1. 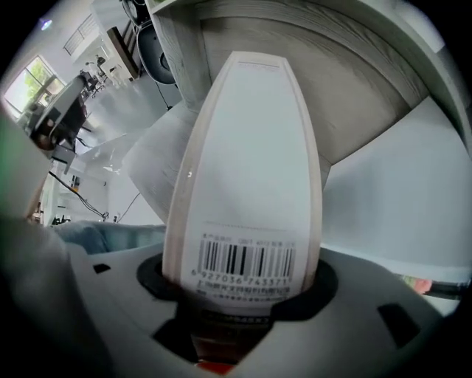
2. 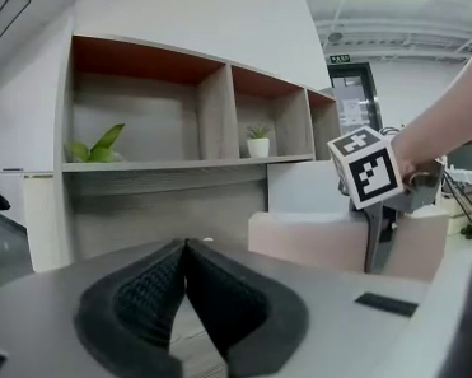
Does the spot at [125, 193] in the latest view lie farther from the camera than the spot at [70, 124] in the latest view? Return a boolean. True
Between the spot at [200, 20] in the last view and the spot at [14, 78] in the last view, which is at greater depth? The spot at [14, 78] in the last view
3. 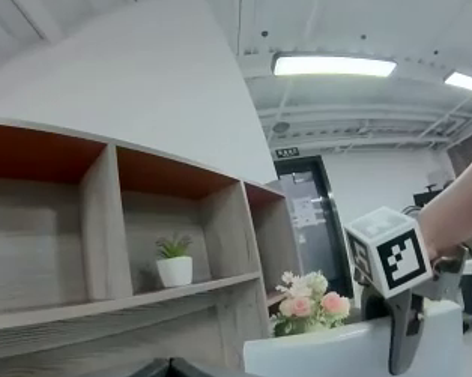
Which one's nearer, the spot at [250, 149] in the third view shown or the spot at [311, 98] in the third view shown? The spot at [250, 149] in the third view shown
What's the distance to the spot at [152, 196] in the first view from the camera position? 278 mm
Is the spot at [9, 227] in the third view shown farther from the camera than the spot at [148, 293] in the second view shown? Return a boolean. True
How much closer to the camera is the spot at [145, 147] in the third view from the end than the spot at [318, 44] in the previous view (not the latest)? 463 mm
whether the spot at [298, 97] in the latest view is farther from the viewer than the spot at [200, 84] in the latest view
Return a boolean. True
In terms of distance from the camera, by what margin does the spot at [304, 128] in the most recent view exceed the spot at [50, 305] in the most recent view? 3365 mm
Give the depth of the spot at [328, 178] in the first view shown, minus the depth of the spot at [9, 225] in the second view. -1062 mm
